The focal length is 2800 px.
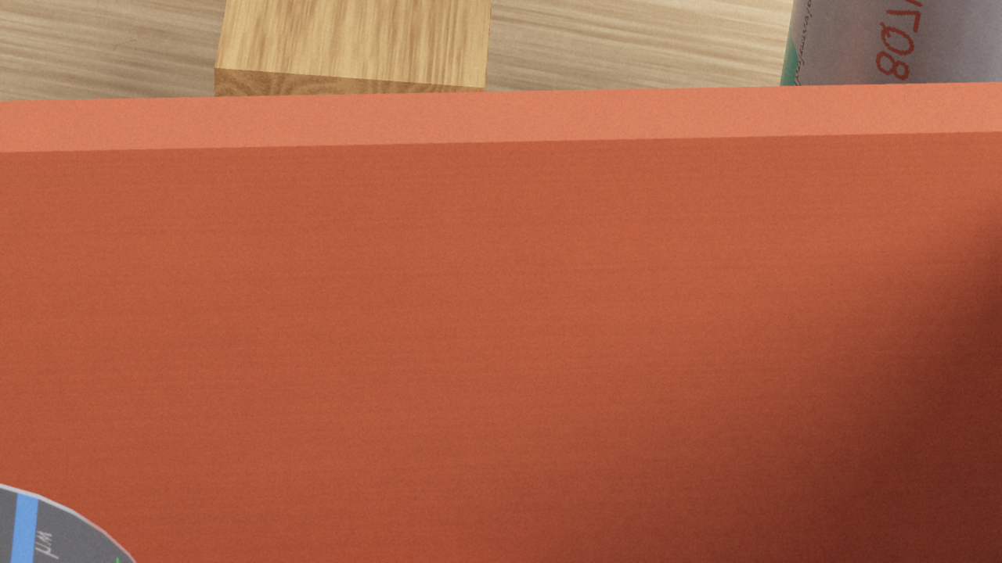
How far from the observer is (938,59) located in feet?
1.774

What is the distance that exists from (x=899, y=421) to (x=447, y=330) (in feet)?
0.300

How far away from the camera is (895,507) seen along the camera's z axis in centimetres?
54.6

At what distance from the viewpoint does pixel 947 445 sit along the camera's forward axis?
53.5 centimetres

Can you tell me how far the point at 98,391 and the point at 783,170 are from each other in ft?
0.422

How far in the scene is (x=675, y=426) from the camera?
1.717 ft

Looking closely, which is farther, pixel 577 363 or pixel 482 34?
pixel 482 34

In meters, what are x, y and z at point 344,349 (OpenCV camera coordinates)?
(-0.028, 0.012, 0.501)

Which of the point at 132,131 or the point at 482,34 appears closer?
the point at 132,131

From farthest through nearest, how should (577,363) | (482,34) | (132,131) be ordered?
(482,34) > (577,363) > (132,131)

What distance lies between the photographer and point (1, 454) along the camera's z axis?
1.675 feet

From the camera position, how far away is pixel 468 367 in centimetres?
50.7

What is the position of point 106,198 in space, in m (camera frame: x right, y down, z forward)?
(-0.066, -0.014, 0.470)

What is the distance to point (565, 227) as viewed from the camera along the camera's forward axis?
485mm

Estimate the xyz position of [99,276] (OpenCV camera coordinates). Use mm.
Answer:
(-69, -1, 482)

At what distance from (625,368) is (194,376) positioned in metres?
0.078

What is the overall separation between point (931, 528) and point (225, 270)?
0.157m

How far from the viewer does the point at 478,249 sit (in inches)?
19.17

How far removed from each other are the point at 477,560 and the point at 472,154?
0.344 ft

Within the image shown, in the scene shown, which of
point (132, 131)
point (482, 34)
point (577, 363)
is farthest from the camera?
point (482, 34)

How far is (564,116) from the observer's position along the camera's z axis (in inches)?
18.74

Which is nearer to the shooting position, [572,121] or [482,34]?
[572,121]

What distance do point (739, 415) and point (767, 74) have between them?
17.4 centimetres
